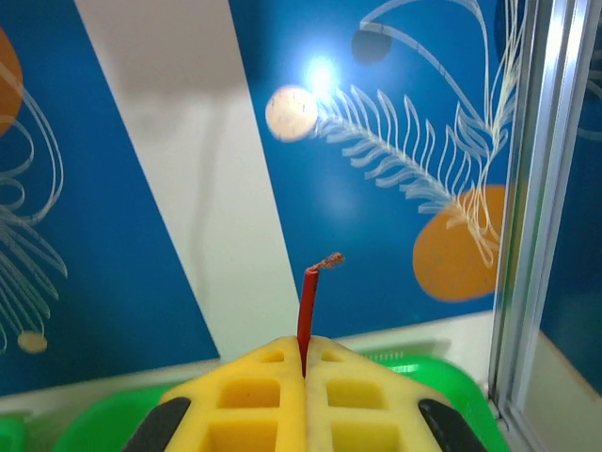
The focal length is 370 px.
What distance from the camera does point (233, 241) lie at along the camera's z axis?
419 millimetres

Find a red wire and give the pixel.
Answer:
(308,301)

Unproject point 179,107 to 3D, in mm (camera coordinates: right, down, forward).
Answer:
(-113, -111, 346)

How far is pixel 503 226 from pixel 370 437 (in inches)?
17.06

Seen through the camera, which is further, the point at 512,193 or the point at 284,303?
the point at 284,303

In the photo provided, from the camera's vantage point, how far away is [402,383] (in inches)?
2.71

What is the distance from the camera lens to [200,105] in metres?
0.35

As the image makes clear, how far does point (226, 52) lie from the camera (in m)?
0.33

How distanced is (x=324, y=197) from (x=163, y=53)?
0.20m

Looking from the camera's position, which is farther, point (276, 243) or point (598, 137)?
point (276, 243)

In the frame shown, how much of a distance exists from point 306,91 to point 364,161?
0.302ft

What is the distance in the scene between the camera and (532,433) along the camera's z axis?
511 mm

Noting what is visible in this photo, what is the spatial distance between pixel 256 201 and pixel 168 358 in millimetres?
267

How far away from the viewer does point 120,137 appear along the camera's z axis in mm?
356

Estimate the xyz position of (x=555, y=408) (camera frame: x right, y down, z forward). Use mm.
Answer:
(320, 227, 456)

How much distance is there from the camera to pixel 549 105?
0.33m

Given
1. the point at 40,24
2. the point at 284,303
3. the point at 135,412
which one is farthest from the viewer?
the point at 135,412

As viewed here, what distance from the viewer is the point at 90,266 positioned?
42.4 centimetres
